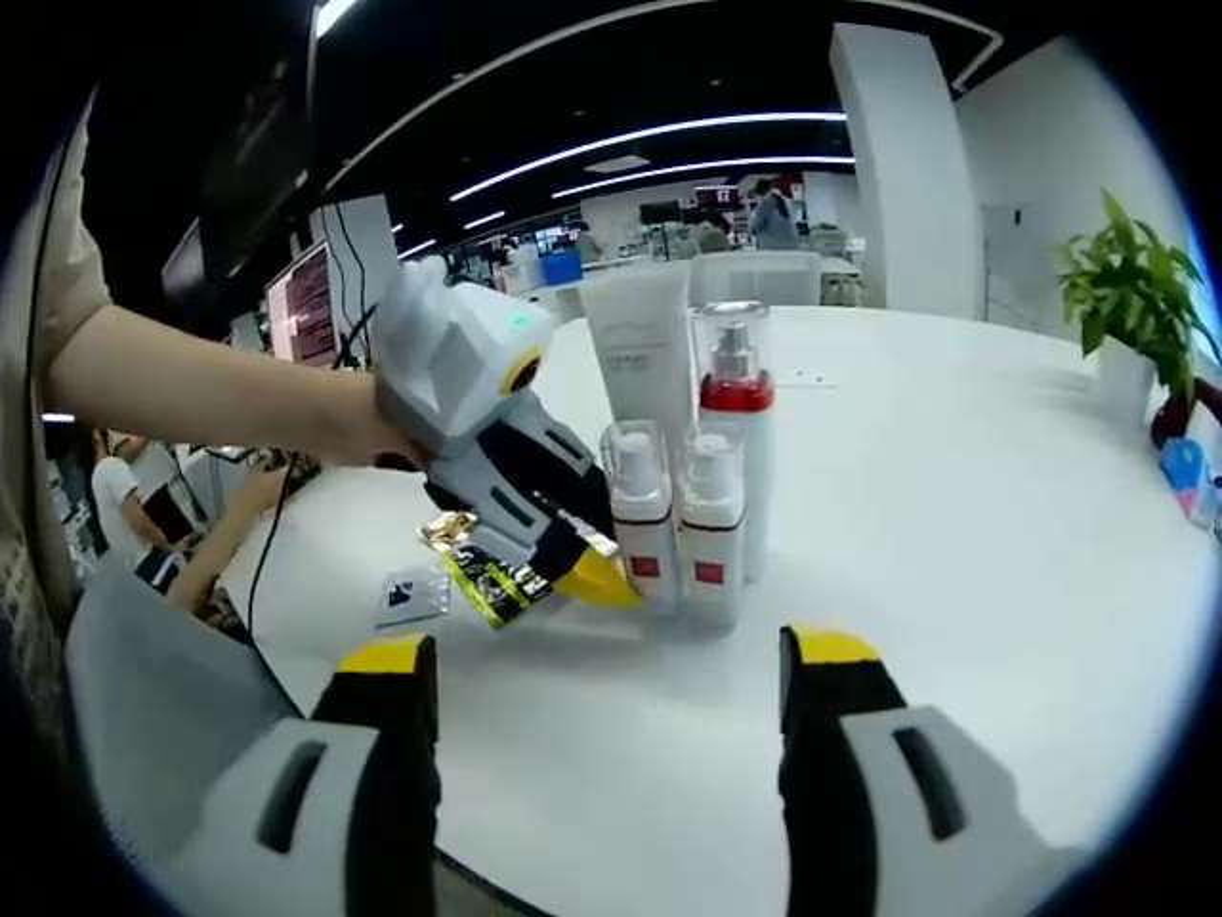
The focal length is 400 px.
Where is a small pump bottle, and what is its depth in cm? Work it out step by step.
Pixel: (634, 447)
Edge pixels: (614, 521), (671, 513)
Span in pixels = sqrt((671 - 614)**2 + (521 - 513)**2) = 58 px
Physical span ~ 2.7 cm
Depth = focal length * physical span / span in pixels = 400 * 2.7 / 58 = 18.6 cm
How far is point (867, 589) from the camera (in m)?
0.208
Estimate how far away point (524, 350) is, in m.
0.166
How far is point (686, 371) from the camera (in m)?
0.207
